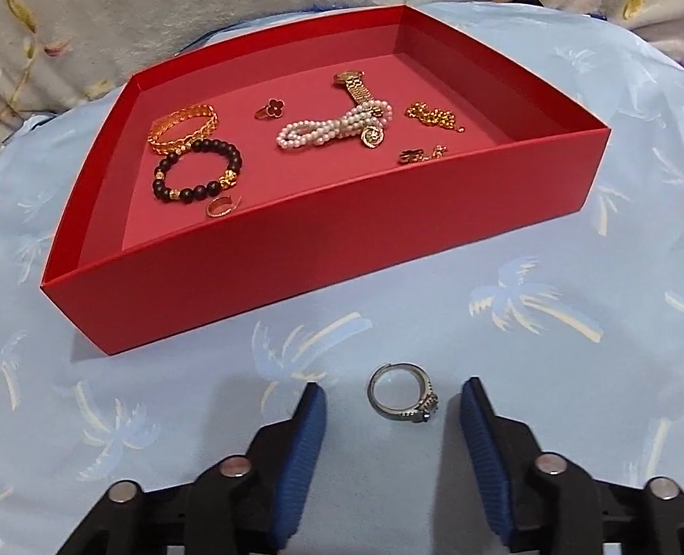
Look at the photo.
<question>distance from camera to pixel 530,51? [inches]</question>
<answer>11.6 inches.</answer>
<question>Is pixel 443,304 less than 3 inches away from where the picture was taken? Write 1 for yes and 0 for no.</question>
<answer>0</answer>
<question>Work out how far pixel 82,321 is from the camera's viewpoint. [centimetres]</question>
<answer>13.1 centimetres.</answer>
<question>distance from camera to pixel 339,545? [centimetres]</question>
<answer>9.6 centimetres.</answer>
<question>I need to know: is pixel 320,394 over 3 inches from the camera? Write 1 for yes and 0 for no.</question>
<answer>1</answer>
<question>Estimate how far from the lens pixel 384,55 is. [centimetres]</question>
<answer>31.4 centimetres.</answer>
